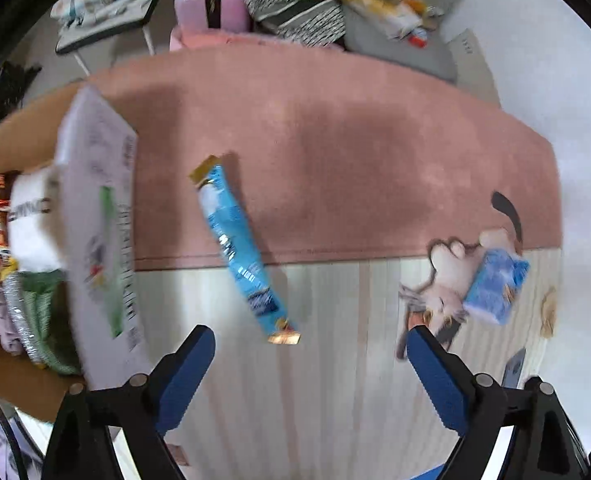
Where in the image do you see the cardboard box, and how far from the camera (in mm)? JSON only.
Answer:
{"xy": [98, 238], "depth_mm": 125}

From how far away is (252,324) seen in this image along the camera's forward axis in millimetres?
218

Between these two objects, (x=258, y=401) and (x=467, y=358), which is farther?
(x=467, y=358)

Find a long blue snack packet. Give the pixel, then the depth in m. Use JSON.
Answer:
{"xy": [241, 251], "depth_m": 0.192}

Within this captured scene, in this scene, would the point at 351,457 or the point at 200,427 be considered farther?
the point at 351,457

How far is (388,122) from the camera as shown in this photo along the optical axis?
0.234m

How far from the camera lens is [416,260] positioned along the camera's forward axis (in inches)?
9.68

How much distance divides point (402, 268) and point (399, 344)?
0.086m

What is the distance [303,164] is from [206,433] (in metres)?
0.305

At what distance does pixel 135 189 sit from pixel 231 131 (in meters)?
0.101

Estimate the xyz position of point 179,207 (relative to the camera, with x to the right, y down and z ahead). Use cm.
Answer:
(-10.2, -2.9, 20.3)

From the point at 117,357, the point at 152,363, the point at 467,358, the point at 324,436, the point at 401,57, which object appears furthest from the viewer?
the point at 401,57

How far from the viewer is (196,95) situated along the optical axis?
199 mm

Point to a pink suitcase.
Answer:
(209,5)

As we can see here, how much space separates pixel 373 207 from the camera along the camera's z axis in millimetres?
235

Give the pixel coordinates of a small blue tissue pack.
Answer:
[495, 285]

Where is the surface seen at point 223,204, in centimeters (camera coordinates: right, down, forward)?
(-5.6, -2.8, 19.0)

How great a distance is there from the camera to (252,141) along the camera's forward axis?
0.212 meters

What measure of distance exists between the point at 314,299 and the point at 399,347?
121mm

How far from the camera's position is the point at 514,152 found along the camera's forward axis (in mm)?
275

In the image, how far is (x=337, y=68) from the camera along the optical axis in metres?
0.221
